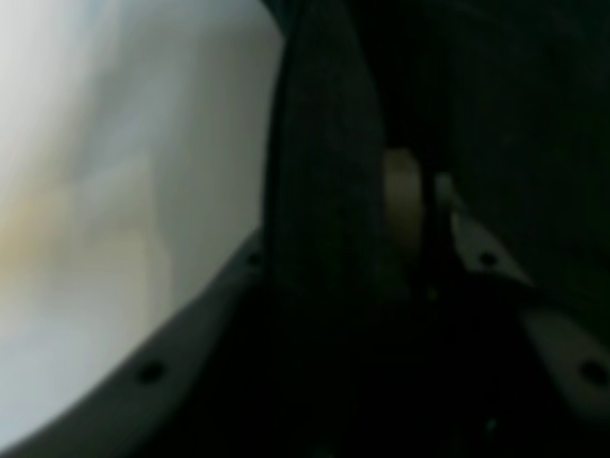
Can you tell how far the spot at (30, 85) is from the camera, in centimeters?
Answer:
It's about 10.6 cm away.
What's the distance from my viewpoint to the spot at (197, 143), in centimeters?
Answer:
It's 11.2 cm away.
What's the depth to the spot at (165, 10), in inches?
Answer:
4.5 in or so.
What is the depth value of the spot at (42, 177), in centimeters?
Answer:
Approximately 10.5 cm.
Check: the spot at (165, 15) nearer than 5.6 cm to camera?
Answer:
No
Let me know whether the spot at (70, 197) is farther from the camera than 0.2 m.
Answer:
No
